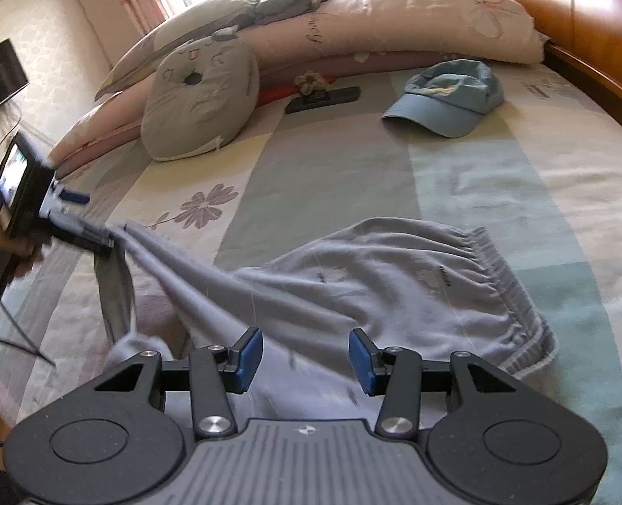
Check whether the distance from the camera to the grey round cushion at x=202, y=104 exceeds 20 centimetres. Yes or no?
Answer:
yes
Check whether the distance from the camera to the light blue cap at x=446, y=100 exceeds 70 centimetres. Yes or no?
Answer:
no
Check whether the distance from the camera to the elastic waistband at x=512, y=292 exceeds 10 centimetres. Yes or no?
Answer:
yes
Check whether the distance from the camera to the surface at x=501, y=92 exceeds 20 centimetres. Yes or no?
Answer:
yes
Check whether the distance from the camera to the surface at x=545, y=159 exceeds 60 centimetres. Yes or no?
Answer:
no
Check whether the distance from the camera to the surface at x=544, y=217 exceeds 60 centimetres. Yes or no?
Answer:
no
